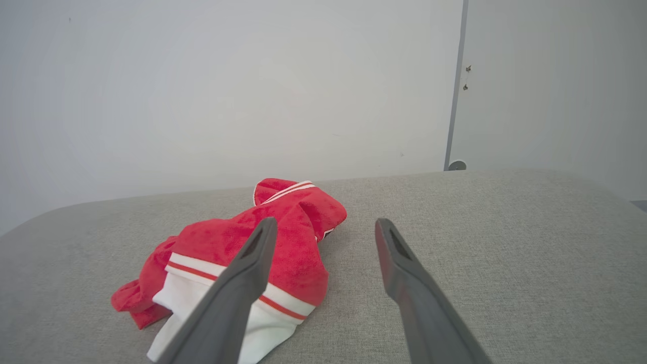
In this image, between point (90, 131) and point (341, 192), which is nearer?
point (341, 192)

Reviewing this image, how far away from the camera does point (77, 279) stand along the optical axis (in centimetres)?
29.0

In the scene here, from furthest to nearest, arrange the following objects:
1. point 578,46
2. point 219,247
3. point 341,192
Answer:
1. point 578,46
2. point 341,192
3. point 219,247

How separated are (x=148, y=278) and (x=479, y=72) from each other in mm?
689

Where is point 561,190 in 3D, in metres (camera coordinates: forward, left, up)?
(0.326, -0.319, -0.011)

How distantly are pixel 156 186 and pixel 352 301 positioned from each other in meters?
0.69

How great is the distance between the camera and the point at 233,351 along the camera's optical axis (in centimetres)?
6.7

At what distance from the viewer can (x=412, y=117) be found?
1.792 ft

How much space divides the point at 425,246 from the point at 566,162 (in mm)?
656

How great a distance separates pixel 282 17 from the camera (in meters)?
0.47

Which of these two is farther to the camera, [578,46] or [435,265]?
[578,46]

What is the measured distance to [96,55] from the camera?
20.91 inches

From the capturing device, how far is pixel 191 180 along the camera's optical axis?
26.53 inches

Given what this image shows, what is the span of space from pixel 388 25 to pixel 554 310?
0.49 metres

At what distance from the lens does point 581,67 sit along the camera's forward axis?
1.722 ft

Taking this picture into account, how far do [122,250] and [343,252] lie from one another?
0.29m

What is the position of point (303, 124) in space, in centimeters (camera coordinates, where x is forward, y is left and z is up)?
(57.6, 4.4, 13.2)

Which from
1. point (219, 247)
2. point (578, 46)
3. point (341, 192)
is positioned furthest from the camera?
point (578, 46)

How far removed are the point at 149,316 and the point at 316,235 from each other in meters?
0.17

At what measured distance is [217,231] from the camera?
0.715 feet

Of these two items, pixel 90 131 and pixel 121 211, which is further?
pixel 90 131

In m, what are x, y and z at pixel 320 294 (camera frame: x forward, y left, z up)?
(0.196, 0.002, -0.088)

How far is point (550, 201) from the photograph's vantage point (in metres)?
0.31
